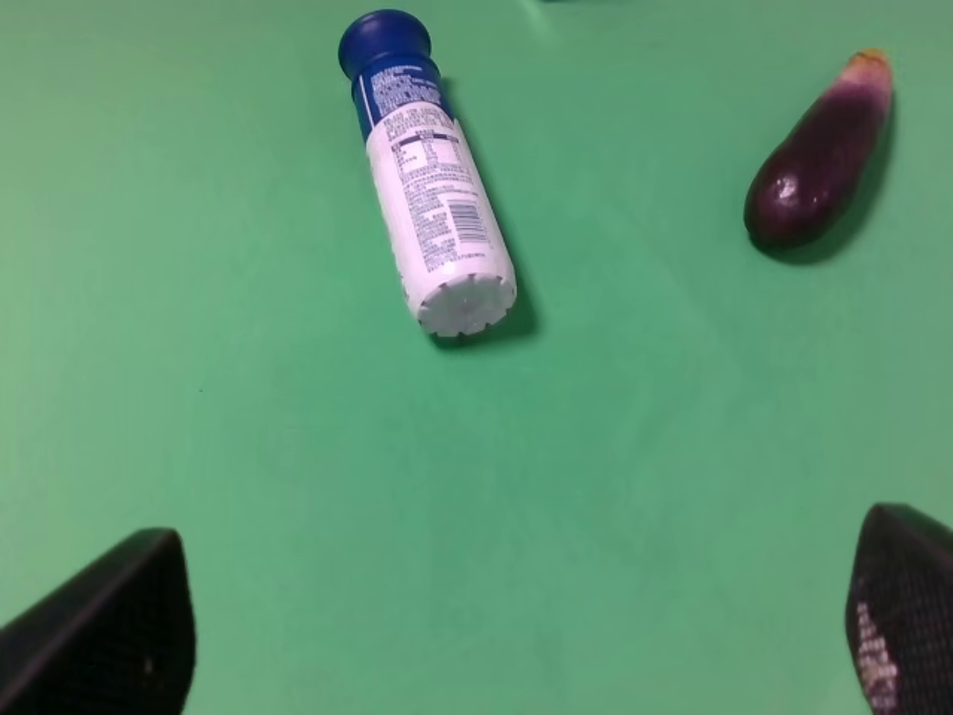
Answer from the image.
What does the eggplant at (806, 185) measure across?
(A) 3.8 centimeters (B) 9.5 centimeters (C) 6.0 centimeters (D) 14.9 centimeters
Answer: (A) 3.8 centimeters
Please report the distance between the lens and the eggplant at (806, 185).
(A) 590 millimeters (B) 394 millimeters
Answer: (B) 394 millimeters
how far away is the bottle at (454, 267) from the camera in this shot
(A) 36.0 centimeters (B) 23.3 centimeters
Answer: (A) 36.0 centimeters
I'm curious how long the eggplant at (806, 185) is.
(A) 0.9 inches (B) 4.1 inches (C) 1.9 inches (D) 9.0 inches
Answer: (B) 4.1 inches
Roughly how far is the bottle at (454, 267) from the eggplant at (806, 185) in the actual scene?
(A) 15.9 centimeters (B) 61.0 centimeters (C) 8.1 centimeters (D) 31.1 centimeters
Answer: (A) 15.9 centimeters
